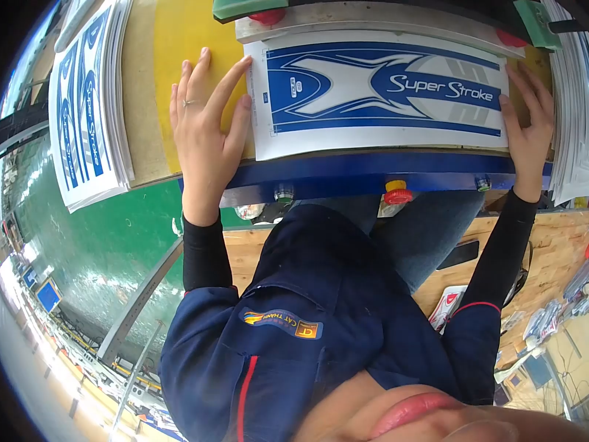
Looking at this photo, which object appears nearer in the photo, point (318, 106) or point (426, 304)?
point (318, 106)

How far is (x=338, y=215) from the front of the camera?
46.3 cm

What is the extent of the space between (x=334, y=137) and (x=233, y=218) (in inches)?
59.60

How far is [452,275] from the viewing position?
1.956 feet

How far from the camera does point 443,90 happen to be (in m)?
0.170

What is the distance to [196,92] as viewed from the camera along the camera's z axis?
7.44 inches

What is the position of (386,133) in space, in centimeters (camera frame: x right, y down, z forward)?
(9.2, -9.0, 20.6)

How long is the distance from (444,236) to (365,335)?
34.2 cm

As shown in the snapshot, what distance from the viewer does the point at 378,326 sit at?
0.223 metres

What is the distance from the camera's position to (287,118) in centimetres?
21.3

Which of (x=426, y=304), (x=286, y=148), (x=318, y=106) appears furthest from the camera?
(x=426, y=304)

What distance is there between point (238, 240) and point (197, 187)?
0.422 meters

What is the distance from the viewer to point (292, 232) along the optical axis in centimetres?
45.8

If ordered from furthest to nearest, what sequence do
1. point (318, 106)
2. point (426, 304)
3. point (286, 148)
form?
1. point (426, 304)
2. point (286, 148)
3. point (318, 106)

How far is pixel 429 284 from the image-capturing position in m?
0.624

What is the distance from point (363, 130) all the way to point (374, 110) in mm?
24

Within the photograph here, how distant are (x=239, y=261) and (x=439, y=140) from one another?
607mm

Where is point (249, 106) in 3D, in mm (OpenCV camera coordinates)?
(-49, -115, 205)

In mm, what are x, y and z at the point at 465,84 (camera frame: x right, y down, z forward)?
(177, -153, 158)

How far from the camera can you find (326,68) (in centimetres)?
18.4

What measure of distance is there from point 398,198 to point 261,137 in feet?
0.621
